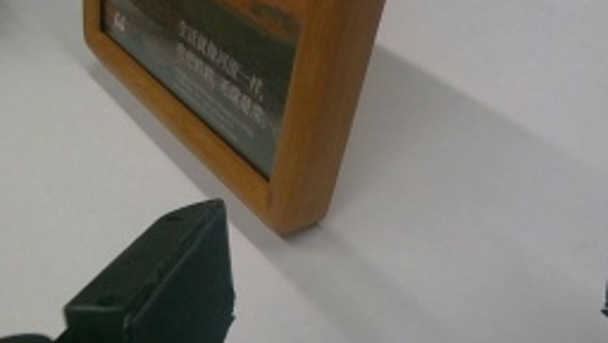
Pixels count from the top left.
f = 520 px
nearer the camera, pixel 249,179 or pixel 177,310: pixel 177,310
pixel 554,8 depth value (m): 0.271
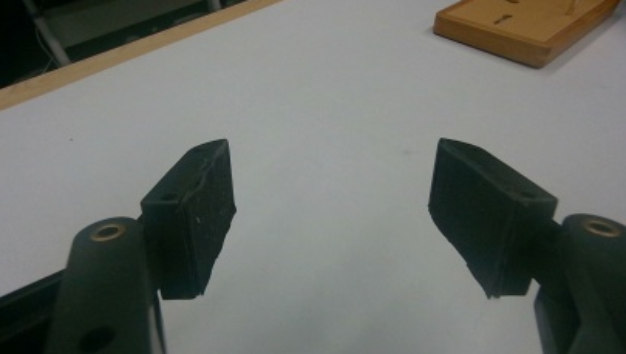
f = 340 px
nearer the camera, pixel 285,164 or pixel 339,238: pixel 339,238
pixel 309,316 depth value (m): 0.161
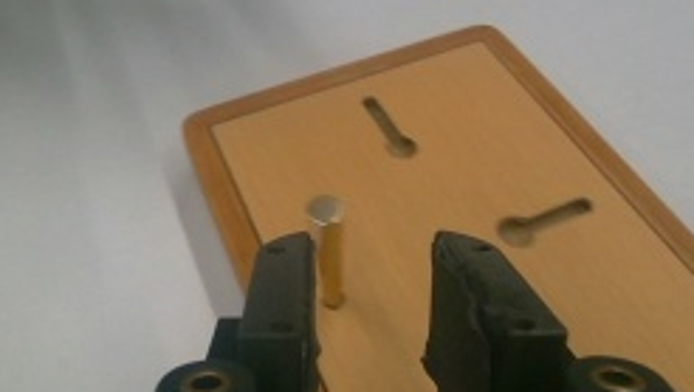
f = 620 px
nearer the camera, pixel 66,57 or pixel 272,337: pixel 272,337
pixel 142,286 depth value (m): 0.189
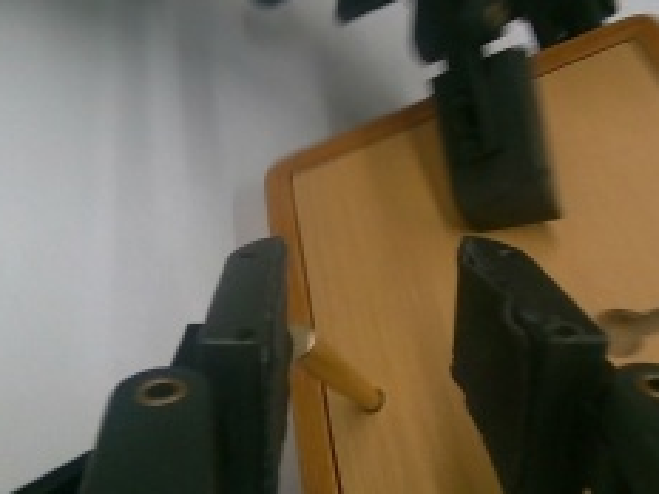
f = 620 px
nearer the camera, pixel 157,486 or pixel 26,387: pixel 157,486
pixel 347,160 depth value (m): 0.187
